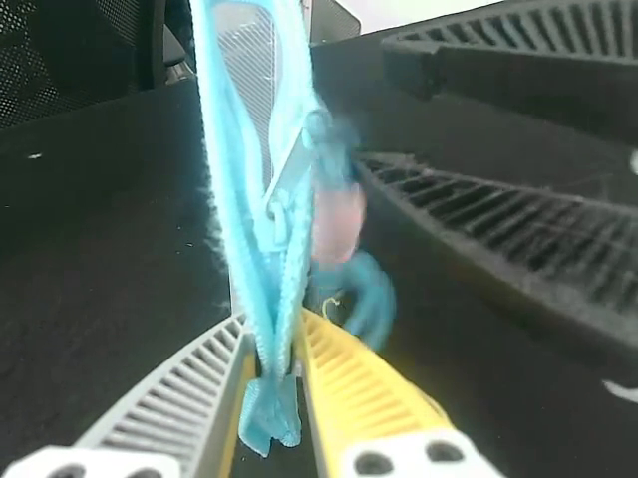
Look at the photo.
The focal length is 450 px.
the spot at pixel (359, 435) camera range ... 9 centimeters.
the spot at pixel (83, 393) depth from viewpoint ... 30 centimeters.
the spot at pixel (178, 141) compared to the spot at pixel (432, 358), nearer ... The spot at pixel (432, 358).
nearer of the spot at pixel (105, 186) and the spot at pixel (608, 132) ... The spot at pixel (608, 132).
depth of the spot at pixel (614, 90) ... 10 centimeters.
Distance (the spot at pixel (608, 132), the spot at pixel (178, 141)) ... 41 centimeters.
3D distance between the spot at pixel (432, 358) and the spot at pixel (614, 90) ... 21 centimeters.
